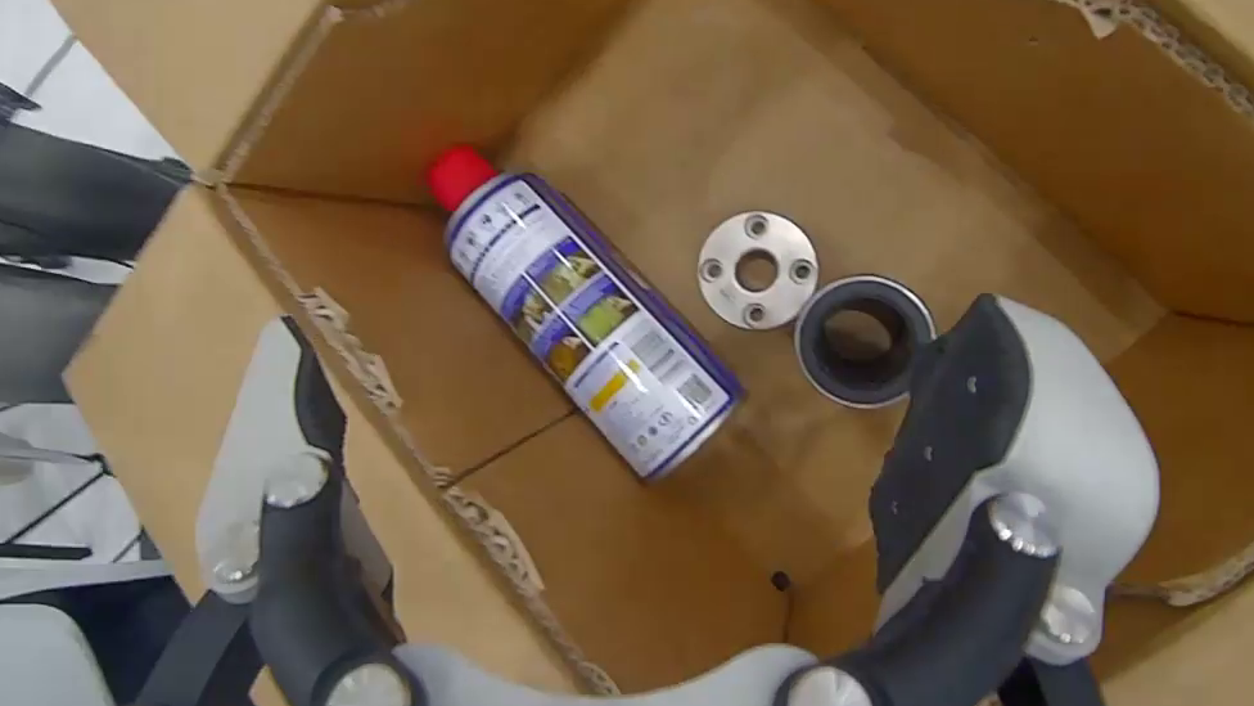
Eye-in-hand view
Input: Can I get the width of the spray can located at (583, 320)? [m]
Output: Roughly 0.060 m.
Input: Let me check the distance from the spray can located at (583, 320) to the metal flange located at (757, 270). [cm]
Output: Roughly 9.0 cm.
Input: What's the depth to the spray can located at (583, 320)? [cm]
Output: Roughly 28.2 cm.
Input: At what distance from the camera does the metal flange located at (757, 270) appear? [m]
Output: Roughly 0.303 m.
